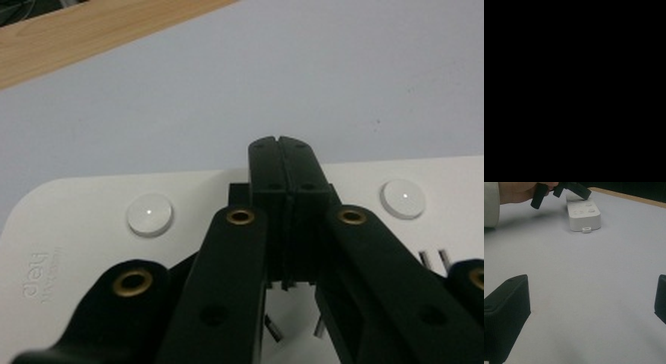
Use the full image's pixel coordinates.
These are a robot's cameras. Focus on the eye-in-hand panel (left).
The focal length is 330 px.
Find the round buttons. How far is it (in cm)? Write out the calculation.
Location: (148, 212)
Endpoints: (127, 216), (171, 216)
Span in pixels = 171 - 127 = 44 px
Physical span: about 1.4 cm
Depth = focal length * physical span / span in pixels = 330 * 1.4 / 44 = 10.5 cm
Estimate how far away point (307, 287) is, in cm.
8.6
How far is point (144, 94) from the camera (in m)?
0.186
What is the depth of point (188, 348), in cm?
4.6
